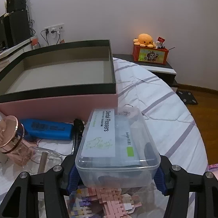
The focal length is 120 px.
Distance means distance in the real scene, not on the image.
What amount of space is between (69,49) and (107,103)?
255 millimetres

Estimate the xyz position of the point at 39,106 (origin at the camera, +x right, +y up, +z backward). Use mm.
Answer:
(-93, 5, -144)

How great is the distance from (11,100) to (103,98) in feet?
0.442

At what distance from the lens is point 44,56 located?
309 mm

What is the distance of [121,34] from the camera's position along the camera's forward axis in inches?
42.71

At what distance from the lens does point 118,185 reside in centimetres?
8.1

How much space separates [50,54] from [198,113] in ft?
4.873

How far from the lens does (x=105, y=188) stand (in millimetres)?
85

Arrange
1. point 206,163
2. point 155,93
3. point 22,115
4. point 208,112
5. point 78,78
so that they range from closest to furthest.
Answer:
point 206,163
point 22,115
point 155,93
point 78,78
point 208,112

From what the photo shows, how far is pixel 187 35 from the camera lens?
0.986m

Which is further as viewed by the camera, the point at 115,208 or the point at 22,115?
the point at 22,115

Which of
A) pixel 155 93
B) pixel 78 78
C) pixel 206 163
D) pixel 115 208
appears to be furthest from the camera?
pixel 78 78

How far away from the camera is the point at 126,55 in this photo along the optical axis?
1.199m

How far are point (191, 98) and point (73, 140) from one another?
1620 millimetres

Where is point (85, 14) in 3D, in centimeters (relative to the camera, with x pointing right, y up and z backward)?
(-24.9, 94.2, -93.6)

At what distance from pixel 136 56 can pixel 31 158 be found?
1147 millimetres

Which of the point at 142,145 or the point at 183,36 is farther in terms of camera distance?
the point at 183,36

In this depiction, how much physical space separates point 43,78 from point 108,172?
0.268 m

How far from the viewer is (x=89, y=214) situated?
0.227 ft

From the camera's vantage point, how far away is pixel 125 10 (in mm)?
901

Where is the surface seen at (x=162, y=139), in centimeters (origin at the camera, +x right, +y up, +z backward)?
(6.7, -3.9, -14.1)

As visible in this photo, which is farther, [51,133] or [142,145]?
[51,133]

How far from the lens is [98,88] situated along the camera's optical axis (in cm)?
13.3
